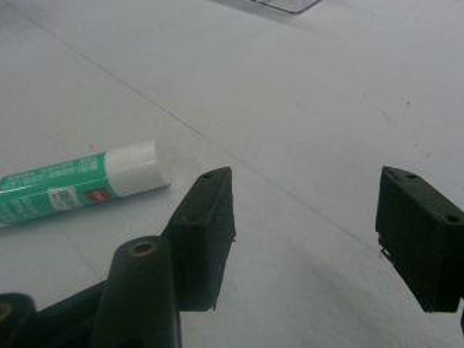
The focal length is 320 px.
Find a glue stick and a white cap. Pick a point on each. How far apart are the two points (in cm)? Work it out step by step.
Glue stick: pixel (15, 199), depth ≈ 15.3 cm
White cap: pixel (137, 163), depth ≈ 16.0 cm
Gap in the image plane ≈ 6.0 cm
Depth gap = 16.0 - 15.3 = 0.7 cm
Distance = √(gap in the image plane² + depth gap²) = √(6.0² + 0.7²) = 6.0 cm
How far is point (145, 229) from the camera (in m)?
0.163
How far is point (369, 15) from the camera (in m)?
0.291
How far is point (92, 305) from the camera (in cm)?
6.3
